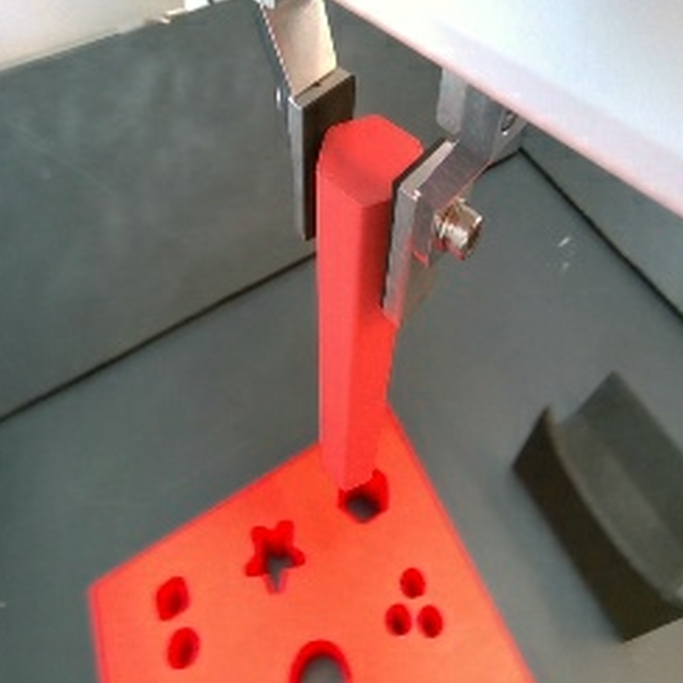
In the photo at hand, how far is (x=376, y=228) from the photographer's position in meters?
0.131

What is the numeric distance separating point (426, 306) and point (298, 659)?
27.8 cm

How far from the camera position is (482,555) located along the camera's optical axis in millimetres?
340

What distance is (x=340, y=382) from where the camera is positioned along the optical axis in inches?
7.30

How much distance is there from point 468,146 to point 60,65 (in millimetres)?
406

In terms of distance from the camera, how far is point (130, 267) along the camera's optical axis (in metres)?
0.414

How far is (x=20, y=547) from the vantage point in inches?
13.49

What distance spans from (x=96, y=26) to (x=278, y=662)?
818 mm

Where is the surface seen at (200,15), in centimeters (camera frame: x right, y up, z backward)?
(-13.4, 23.2, -41.0)

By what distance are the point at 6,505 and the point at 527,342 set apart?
0.479 m

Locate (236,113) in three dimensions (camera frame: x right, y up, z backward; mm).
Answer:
(-104, 170, -432)

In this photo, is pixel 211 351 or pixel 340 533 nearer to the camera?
pixel 340 533

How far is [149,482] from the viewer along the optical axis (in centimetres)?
36.8

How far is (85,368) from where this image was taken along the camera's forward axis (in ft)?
1.338

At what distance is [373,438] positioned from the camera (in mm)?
227

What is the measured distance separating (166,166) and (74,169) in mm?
79

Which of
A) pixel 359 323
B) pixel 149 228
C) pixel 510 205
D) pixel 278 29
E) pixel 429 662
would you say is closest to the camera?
pixel 278 29

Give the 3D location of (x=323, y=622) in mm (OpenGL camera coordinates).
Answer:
(-11, -133, -275)

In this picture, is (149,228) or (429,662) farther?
(149,228)

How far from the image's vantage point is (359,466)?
241 millimetres

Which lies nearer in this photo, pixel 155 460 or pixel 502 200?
pixel 155 460

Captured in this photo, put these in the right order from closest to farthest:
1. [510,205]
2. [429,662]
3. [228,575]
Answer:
[429,662] < [228,575] < [510,205]

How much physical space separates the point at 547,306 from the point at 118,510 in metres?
0.428
